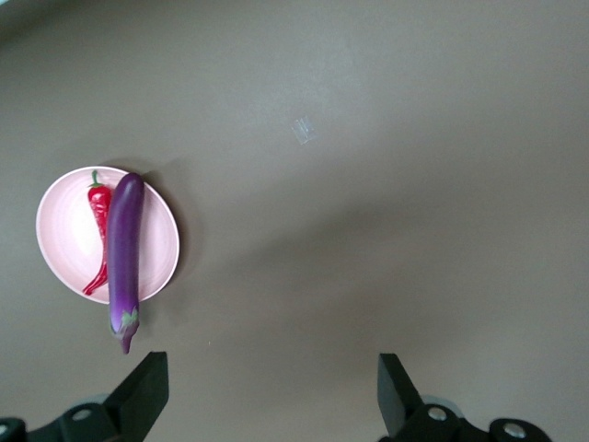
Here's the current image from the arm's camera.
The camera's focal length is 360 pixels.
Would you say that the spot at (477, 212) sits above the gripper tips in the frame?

Yes.

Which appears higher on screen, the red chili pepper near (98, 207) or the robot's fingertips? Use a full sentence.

The red chili pepper near (98, 207) is higher in the photo.

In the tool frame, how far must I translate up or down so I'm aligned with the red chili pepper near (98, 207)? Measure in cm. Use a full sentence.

The gripper's vertical error to the red chili pepper near (98, 207), expressed in its own frame, is 5.8 centimetres up.

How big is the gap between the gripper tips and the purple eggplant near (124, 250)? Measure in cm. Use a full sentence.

The separation between the fingertips and the purple eggplant near (124, 250) measures 35.8 centimetres.

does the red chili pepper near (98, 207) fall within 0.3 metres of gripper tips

no

